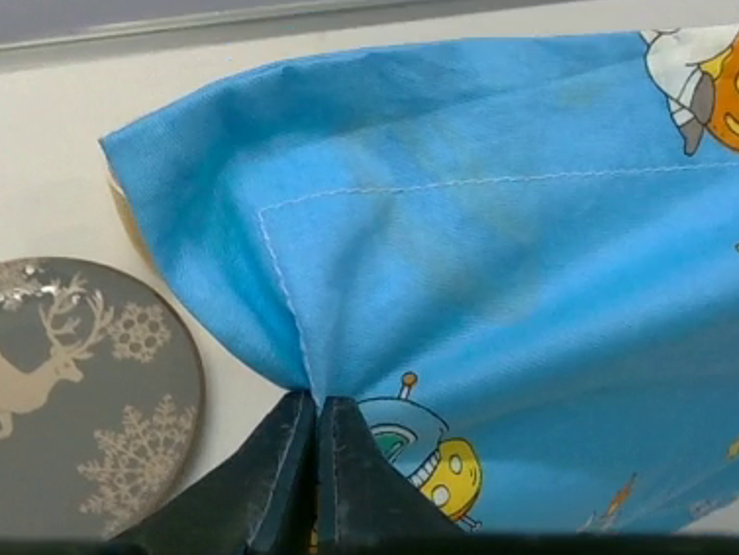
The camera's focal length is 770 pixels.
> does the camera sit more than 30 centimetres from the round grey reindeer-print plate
yes
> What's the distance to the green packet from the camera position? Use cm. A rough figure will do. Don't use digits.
green packet not found
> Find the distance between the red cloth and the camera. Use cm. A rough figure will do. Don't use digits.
not in frame
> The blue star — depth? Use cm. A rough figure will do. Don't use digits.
not in view
